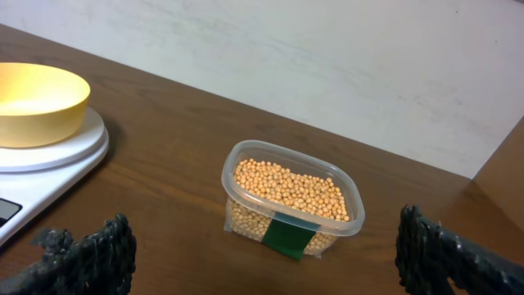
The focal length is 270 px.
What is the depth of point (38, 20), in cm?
56.7
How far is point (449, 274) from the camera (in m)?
0.073
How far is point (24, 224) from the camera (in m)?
0.227
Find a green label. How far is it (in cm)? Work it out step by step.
Pixel: (287, 238)
Endpoints: (270, 224), (308, 243)
Span in pixels = sqrt((308 - 270)^2 + (243 - 224)^2) = 42 px
Actual span: about 4.7 cm
Distance from the camera = focal length * actual span / span in pixels = 270 * 4.7 / 42 = 30.2 cm
